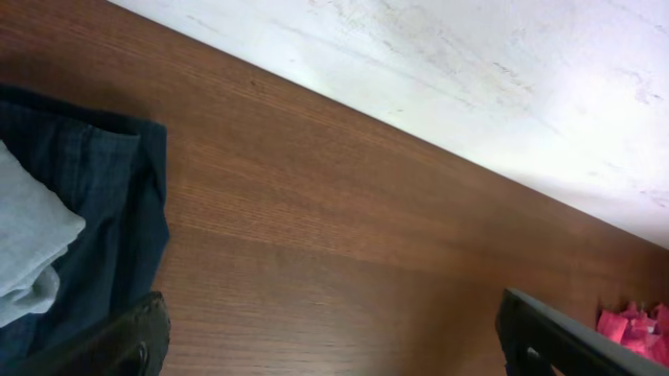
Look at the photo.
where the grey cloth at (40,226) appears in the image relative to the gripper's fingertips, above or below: Above.
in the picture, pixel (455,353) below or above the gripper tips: Below.
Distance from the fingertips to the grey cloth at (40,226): 153 mm.
